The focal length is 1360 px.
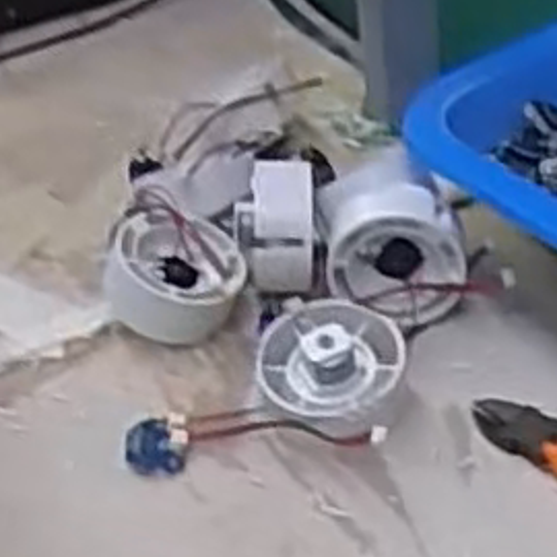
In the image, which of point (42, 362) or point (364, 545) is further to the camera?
point (42, 362)

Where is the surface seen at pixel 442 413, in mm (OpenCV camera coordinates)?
(62, 51, 510)

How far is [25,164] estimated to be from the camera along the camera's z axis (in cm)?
71.3

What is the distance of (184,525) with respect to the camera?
483 mm

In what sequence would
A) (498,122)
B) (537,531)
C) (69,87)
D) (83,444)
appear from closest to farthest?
(537,531) < (83,444) < (498,122) < (69,87)

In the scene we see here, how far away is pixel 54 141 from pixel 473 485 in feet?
1.138

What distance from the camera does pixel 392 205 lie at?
1.781 feet

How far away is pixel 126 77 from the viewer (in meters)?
0.782

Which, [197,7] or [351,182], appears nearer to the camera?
[351,182]

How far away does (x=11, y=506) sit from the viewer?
0.501m

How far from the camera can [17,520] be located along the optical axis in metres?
0.493

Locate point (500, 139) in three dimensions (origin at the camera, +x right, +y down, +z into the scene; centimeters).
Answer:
(9.5, -6.0, 58.1)

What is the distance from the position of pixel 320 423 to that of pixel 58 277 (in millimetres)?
184

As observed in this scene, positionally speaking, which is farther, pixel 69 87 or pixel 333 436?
pixel 69 87

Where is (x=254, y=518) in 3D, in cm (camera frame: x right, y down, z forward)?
(-0.8, 8.5, 48.1)

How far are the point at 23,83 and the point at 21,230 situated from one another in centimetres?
17.6

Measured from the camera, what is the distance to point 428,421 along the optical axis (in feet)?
1.665

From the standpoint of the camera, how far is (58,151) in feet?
2.354

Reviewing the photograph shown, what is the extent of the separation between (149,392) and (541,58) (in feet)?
0.718

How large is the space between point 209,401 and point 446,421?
3.71 inches

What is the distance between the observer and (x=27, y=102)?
783mm

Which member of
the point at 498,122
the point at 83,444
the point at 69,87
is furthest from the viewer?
the point at 69,87

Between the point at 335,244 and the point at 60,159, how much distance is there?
0.701 feet
